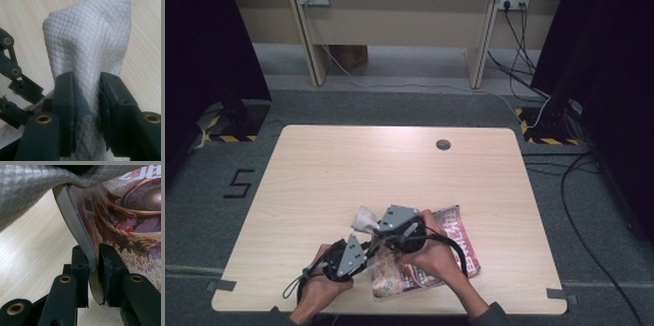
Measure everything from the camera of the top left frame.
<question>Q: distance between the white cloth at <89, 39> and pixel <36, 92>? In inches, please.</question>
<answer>2.9</answer>
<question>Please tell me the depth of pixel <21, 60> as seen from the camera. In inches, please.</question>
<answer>9.7</answer>
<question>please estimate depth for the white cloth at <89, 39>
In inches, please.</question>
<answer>3.8</answer>
